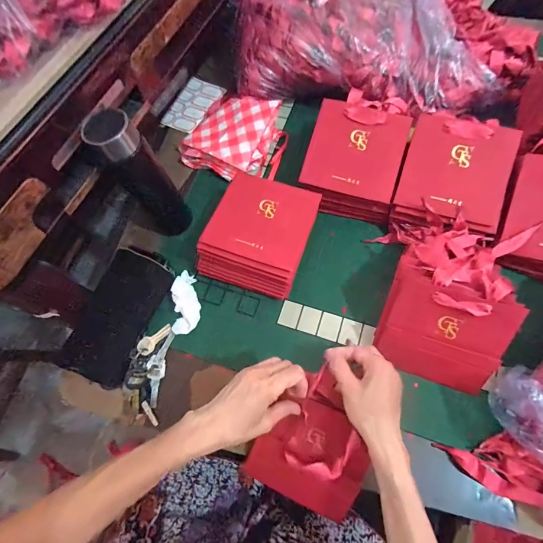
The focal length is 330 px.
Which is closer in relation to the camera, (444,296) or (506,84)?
(444,296)

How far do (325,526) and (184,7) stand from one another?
2.586ft

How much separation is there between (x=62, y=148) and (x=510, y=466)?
25.29 inches

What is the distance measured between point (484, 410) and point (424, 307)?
0.495 feet

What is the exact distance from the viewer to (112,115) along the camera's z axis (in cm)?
43.4

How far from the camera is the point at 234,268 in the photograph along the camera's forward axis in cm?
48.1

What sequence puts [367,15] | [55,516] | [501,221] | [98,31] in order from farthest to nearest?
[367,15] → [501,221] → [98,31] → [55,516]

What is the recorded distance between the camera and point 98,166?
17.45 inches

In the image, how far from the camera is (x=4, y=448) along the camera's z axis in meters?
0.866

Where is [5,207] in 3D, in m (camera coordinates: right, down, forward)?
(-0.279, -0.067, 0.346)

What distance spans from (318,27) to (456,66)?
249 millimetres

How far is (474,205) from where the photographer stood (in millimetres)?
477

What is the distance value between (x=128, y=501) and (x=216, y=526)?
0.176 meters

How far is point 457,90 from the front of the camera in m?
0.584

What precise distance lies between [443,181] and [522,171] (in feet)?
0.327

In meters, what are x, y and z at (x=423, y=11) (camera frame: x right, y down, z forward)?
(0.272, -0.465, 0.591)

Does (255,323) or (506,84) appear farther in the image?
(506,84)

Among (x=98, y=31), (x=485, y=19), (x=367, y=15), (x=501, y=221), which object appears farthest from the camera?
(x=485, y=19)

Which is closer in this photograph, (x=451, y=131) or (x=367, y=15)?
(x=451, y=131)

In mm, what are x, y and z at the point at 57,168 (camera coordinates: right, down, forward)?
(-252, -122, 390)

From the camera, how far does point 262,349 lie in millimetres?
491

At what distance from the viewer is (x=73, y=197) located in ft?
1.411

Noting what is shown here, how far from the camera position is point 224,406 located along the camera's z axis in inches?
14.11
